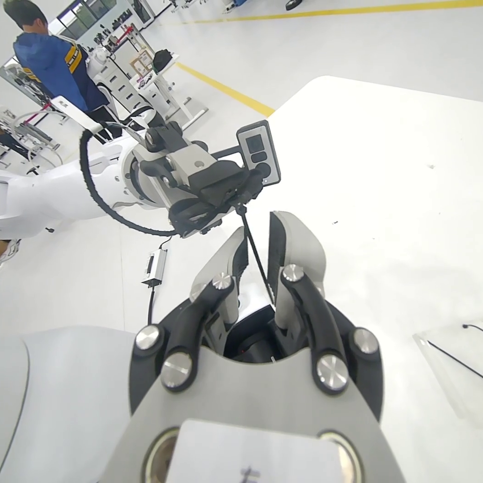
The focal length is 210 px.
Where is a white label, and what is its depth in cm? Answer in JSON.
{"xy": [211, 452], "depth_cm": 4.6}
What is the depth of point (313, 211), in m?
0.47
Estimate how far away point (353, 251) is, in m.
0.39
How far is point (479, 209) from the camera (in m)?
0.33
